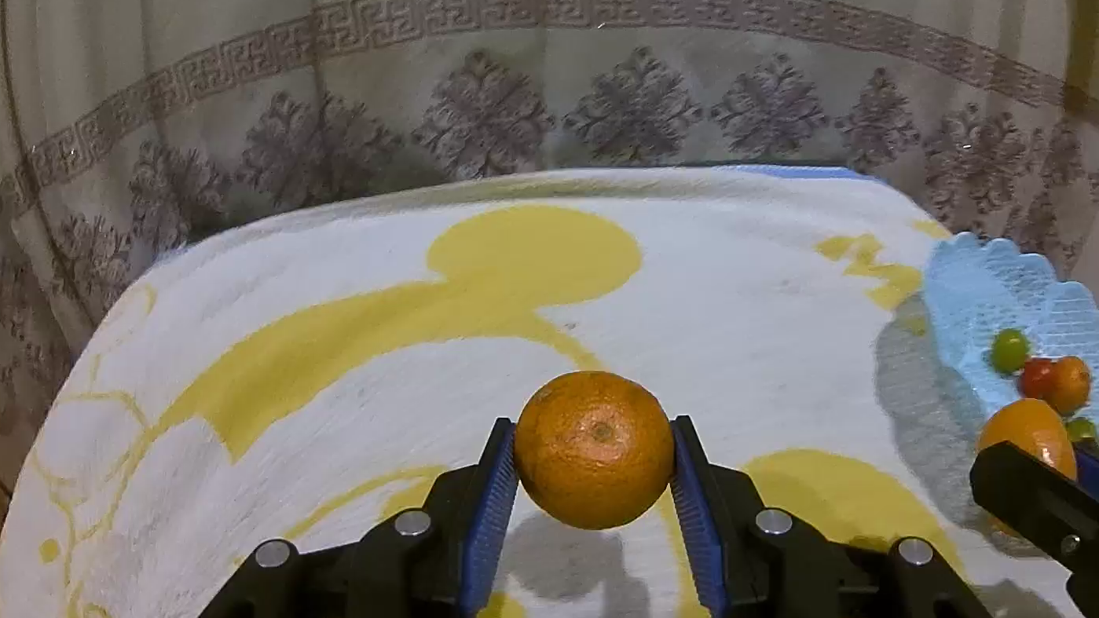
Between the green tomato at x=1005, y=357 and the yellowish-orange fruit at x=591, y=435, the nearer to the camera turns out to be the yellowish-orange fruit.
The width of the yellowish-orange fruit at x=591, y=435 is 0.04 meters.
A string stretched from the yellowish-orange fruit at x=591, y=435 to the green tomato at x=1005, y=357 would measure 0.29 meters.
The depth of the yellow-and-white cloth at x=290, y=378 is 0.24 meters.
